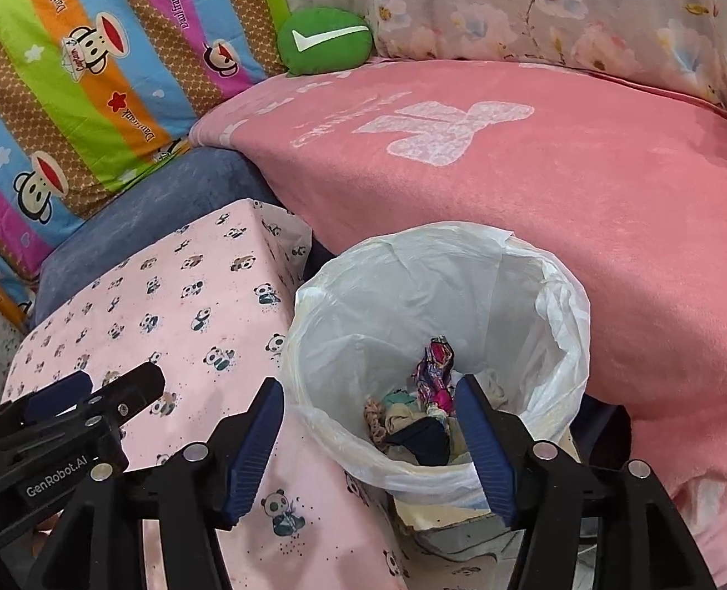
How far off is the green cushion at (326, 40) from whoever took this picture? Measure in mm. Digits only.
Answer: 980
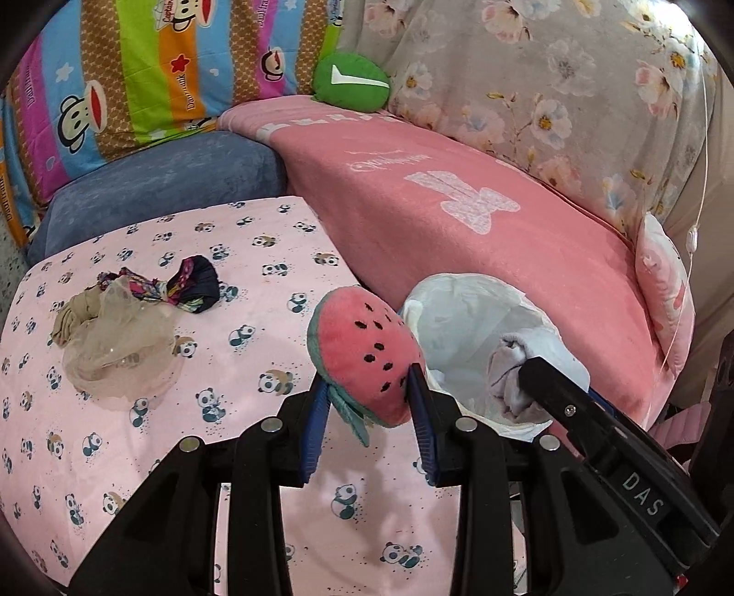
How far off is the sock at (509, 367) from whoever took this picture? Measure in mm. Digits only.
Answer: 140
